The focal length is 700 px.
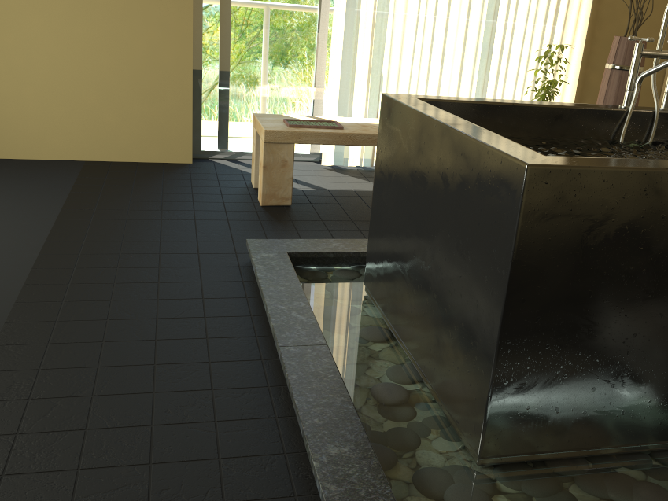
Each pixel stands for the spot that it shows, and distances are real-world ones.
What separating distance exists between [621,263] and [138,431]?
1204 millimetres

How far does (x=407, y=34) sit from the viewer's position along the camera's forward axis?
4395 mm

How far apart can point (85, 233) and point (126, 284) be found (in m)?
0.61

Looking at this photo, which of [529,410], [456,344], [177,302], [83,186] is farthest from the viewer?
[83,186]

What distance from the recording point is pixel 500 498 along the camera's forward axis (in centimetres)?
155

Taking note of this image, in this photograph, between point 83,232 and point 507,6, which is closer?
point 83,232

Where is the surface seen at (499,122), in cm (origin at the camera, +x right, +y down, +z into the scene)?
(57, -44, 240)

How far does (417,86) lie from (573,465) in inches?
129

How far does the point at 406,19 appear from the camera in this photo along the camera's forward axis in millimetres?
4364

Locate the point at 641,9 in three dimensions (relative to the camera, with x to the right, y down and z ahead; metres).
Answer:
(1.79, -1.40, 4.02)

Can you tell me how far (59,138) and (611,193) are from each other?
3.59 metres

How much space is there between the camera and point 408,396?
6.34ft

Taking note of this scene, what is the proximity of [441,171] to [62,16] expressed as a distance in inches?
120

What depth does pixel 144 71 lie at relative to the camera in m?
4.19

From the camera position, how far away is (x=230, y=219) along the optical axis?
338cm

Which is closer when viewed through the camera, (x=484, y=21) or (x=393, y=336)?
(x=393, y=336)

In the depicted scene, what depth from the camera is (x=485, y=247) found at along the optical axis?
1.58 m

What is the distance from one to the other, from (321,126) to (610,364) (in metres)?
2.35

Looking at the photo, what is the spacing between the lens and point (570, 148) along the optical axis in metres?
2.27

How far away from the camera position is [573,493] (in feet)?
5.19

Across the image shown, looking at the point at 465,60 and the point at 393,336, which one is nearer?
the point at 393,336

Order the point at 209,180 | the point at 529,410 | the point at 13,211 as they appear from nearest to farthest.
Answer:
the point at 529,410, the point at 13,211, the point at 209,180

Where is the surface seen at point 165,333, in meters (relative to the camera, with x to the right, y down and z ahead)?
(-0.53, 0.26, 2.22)
